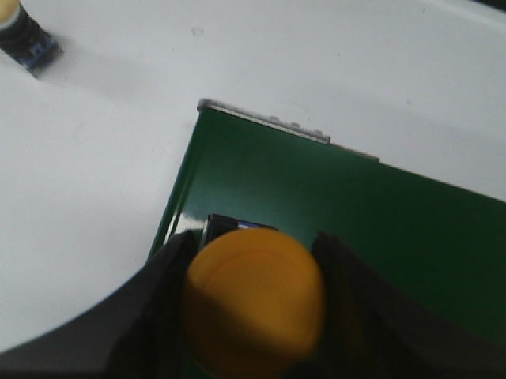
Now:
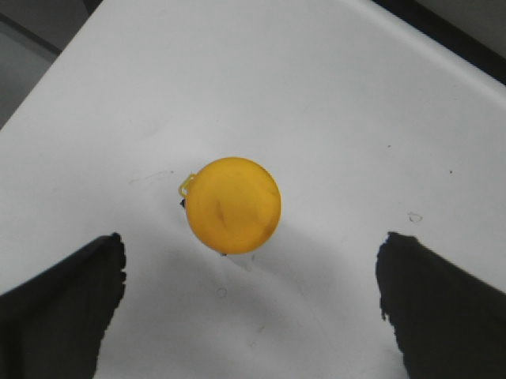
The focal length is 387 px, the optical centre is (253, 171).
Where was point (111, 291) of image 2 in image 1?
on the gripper
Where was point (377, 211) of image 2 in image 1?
[164, 28]
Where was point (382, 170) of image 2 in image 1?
out of view
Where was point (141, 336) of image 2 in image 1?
out of view
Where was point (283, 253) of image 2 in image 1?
[89, 70]
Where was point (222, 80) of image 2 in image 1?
out of view
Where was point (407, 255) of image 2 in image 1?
on the gripper
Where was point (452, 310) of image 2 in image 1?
on the gripper
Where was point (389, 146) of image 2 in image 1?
out of view
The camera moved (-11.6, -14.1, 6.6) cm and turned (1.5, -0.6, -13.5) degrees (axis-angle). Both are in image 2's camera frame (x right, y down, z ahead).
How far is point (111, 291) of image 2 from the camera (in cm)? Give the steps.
Same point in image 1: it moves with the camera, so can't triangulate
Depth ≈ 11.3 cm
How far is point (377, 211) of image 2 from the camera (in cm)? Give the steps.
Same point in image 1: (164, 28)
Lens distortion: small
Without the rotation = (164, 28) rotated by (-1.5, 0.6, 13.5) degrees = (203, 23)
Shift in y = 23 − 211 = -188 px
Pixels from centre = 23 − 171 = -148 px
Depth = (focal length × move down − pixels from centre × move ahead) ÷ shift = (387 × (-14.1) − (-148) × 6.6) ÷ (-188) = (-5456.7 − (-976.8)) ÷ (-188) = -4479.9 ÷ (-188) = 23.8 cm
